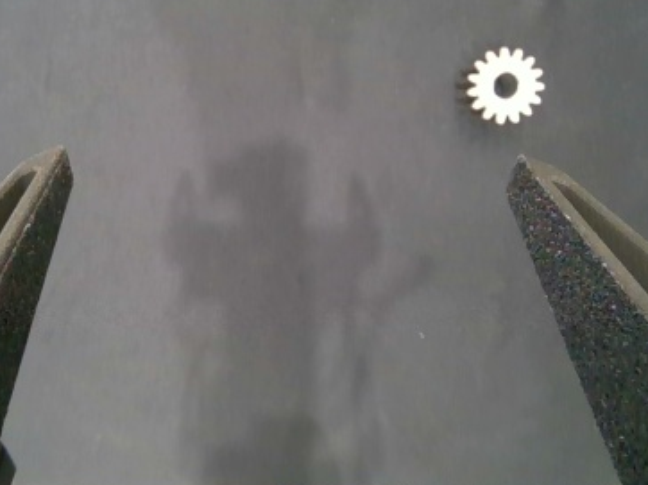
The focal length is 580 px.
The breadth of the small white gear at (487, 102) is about 4.1 cm.
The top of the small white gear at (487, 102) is 2.6 cm above the table.
